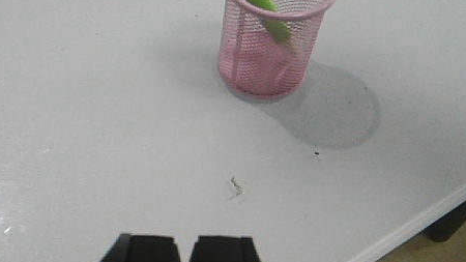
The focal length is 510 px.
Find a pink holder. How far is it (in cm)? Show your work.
Pixel: (263, 68)
Endpoints: (226, 0), (316, 36)
Span in pixels = √((316 - 226)² + (36 - 0)²) = 97 px
Physical span ≈ 7.6 cm
Depth = focal length · physical span / span in pixels = 510 · 7.6 / 97 = 40.0 cm
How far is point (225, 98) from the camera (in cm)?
44.8
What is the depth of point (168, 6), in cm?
50.9
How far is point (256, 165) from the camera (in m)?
0.413
